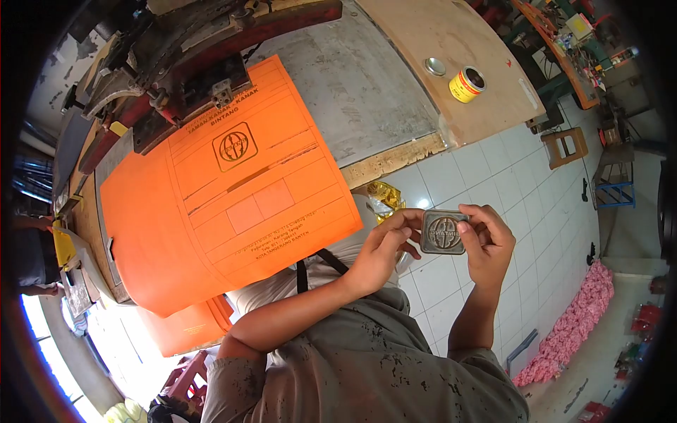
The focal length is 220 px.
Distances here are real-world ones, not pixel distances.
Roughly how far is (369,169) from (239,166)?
194 millimetres

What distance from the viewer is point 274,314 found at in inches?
11.92

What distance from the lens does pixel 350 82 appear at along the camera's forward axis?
0.317m

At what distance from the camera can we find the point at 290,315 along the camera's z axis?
0.297m

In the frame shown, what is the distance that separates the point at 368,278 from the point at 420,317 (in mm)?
1199

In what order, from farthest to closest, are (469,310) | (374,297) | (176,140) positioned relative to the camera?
(374,297)
(469,310)
(176,140)

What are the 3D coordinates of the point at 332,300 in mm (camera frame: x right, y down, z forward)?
(-17, 129, 290)

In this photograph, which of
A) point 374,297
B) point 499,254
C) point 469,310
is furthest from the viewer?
point 374,297

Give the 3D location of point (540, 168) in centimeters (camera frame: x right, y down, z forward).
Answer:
(185.2, -38.8, 138.6)

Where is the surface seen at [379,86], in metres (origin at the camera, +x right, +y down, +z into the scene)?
(0.059, -0.209, 0.323)

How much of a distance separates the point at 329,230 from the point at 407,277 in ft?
3.400

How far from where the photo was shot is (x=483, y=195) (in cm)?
130.1

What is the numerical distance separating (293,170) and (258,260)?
0.478ft

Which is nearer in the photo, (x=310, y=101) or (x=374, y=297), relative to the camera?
(x=310, y=101)

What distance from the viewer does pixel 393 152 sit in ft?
1.056

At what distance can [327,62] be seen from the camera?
1.037ft

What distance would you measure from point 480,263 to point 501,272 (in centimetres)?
5.1

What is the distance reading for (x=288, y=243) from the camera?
31.4cm

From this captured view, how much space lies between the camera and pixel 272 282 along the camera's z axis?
496 mm

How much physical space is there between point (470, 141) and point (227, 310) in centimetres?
90.5

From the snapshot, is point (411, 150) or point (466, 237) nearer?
point (466, 237)

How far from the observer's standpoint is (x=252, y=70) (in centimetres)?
30.1
